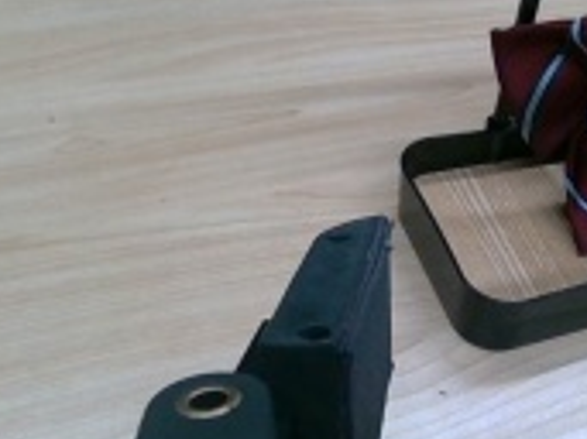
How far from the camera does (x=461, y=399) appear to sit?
0.873 ft

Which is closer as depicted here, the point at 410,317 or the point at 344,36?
the point at 410,317

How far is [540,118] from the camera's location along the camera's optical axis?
0.30m

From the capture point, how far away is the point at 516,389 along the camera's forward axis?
0.876ft

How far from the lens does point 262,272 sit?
0.31 metres

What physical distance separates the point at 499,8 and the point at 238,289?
0.28 meters

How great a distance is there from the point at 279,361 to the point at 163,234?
25.9 centimetres

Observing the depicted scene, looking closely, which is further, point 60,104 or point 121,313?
point 60,104

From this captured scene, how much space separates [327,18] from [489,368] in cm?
25.7

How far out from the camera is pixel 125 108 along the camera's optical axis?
1.280 feet

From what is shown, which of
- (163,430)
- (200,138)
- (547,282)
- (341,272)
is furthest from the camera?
(200,138)

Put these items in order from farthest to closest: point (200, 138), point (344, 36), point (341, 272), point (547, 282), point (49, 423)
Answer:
point (344, 36), point (200, 138), point (547, 282), point (49, 423), point (341, 272)

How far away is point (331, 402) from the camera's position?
7.5 cm

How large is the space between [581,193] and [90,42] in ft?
0.90

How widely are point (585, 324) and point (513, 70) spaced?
107mm

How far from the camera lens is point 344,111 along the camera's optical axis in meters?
0.39

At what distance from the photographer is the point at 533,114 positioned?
0.971 feet

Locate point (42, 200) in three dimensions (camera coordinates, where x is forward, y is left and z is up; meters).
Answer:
(0.345, 0.103, 0.008)

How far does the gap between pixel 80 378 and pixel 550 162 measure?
0.22 meters

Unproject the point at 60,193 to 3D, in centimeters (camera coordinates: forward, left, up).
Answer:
(34.7, 9.7, 1.1)

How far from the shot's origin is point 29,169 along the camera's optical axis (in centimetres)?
35.9

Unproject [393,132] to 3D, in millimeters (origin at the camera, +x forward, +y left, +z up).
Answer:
(377, -51, 44)

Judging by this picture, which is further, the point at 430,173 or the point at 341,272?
the point at 430,173
